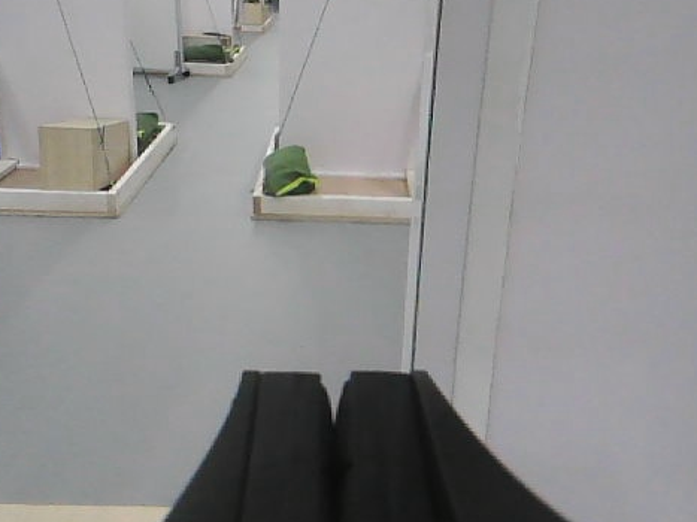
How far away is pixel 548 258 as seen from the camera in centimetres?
54.2

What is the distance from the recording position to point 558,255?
54.1cm

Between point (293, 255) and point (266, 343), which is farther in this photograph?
point (293, 255)

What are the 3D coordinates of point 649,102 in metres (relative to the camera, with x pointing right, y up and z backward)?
(0.206, 0.109, -0.510)

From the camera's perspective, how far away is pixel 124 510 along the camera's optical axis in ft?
4.405

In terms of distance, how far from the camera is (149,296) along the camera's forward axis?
2.158 metres

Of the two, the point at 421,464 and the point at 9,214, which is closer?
the point at 421,464

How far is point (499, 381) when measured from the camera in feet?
1.880

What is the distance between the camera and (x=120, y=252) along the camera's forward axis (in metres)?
2.437

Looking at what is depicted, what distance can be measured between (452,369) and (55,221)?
7.967 ft

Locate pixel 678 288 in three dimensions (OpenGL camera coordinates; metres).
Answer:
(0.244, -0.020, -0.559)

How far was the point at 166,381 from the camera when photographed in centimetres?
175.4

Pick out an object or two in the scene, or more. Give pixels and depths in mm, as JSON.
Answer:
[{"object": "white frame post", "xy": [469, 161], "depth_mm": 519}]

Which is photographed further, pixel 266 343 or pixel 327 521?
pixel 266 343

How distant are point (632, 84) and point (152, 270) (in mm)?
1993

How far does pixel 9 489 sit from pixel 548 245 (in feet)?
4.067

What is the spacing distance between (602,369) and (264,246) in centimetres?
202.1

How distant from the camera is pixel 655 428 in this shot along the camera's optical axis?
0.598 meters
